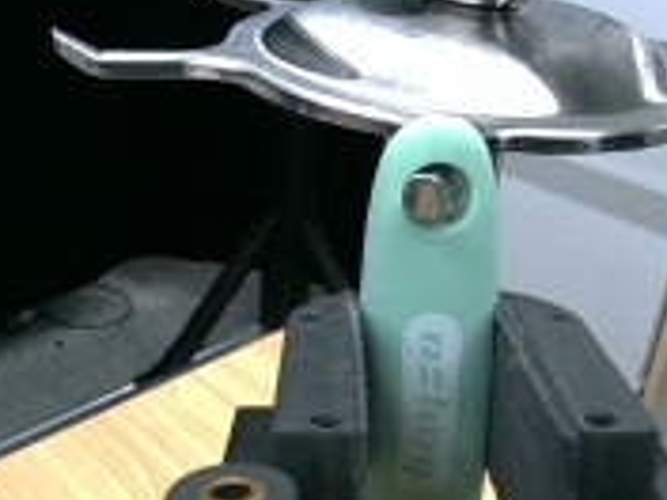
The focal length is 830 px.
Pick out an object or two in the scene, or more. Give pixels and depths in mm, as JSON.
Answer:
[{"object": "hooked disc", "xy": [445, 51], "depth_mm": 121}, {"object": "handle", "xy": [426, 407], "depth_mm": 103}]

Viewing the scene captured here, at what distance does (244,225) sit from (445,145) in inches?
78.61

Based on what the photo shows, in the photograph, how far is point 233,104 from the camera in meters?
1.96

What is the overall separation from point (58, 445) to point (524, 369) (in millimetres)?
599

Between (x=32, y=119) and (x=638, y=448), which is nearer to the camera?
(x=638, y=448)

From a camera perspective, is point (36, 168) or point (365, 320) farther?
point (36, 168)

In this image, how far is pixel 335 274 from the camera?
1.73 m

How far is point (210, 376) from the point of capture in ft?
2.33

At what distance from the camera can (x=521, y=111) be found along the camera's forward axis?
98mm

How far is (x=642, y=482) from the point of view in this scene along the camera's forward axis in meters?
0.07

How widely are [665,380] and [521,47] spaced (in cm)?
165.7

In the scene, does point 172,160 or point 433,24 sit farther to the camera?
point 172,160

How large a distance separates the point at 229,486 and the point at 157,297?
79.58 inches

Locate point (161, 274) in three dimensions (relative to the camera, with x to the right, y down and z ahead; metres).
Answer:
(-0.442, 0.067, 2.138)

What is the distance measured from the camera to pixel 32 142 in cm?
163.0

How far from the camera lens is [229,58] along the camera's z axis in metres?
0.13

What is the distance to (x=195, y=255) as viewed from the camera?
2.07 meters

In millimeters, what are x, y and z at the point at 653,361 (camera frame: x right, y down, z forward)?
(629, 221, 1587)
